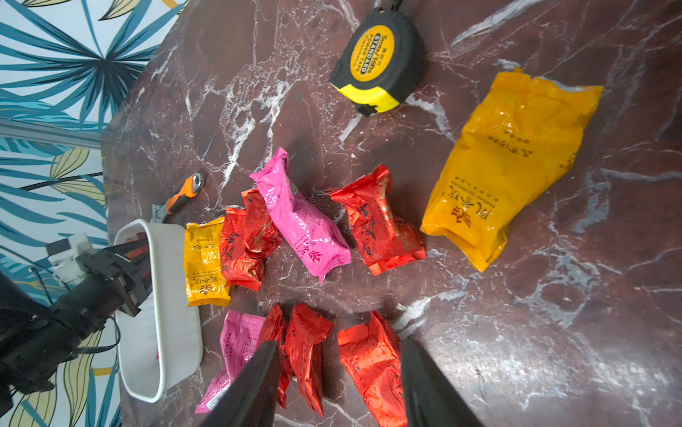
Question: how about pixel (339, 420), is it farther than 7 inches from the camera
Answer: yep

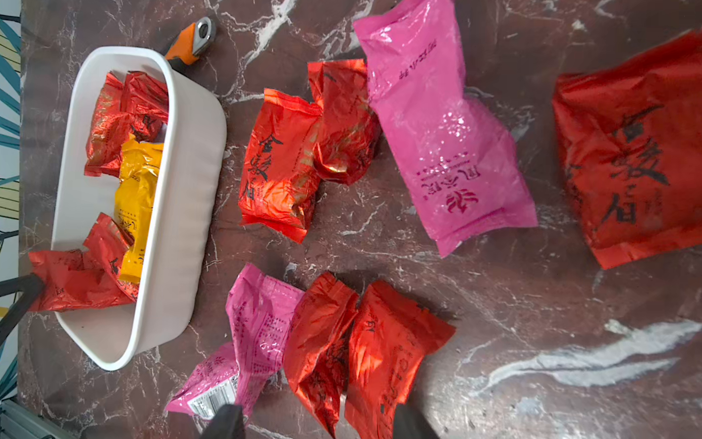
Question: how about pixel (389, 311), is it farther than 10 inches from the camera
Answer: nope

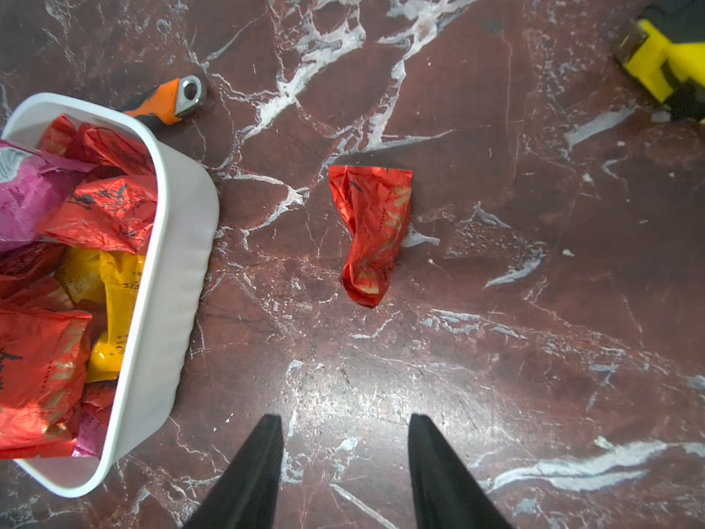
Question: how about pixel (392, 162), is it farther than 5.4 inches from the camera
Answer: yep

